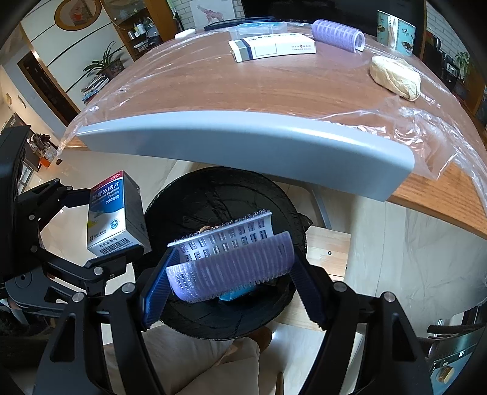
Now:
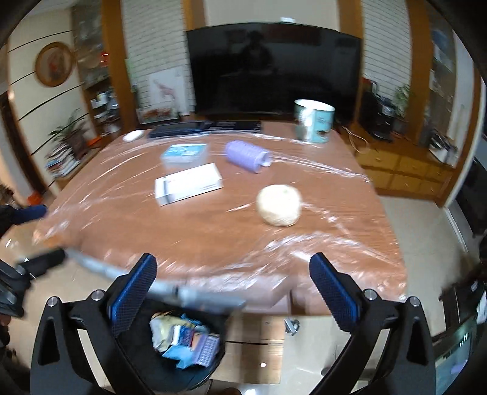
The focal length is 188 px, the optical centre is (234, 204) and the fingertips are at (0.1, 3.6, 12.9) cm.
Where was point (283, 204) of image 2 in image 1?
[407, 71]
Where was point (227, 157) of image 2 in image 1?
[311, 35]
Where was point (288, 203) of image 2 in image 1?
[410, 72]
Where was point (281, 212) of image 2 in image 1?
[405, 77]
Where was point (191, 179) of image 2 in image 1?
[275, 38]
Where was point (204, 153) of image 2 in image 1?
[283, 29]
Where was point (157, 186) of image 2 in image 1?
[232, 44]
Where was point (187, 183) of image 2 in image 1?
[272, 40]
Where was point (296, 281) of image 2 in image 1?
[434, 158]
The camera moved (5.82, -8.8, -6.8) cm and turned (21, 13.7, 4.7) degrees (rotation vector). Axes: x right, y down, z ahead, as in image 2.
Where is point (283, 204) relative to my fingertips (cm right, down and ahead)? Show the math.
Match in image 1: (407, 71)
Lens distortion: too large to triangulate
Estimated depth ≈ 21.6 cm
Right of the camera ≈ 5.8 cm
Down from the camera ≈ 0.0 cm
From the fingertips = (right, down, depth) - fingertips = (5.8, 0.0, 21.6) - (0.1, 3.6, 12.9) = (5.7, -3.6, 8.7) cm
Between the fingers? no
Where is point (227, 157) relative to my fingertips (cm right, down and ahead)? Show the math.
Match in image 1: (311, 35)
Lens distortion: too large to triangulate
Estimated depth ≈ 33.0 cm
Right of the camera ≈ -1.2 cm
Down from the camera ≈ -8.5 cm
From the fingertips = (right, down, depth) - fingertips = (-1.2, -8.5, 33.0) - (0.1, 3.6, 12.9) = (-1.3, -12.1, 20.1) cm
Between the fingers? no
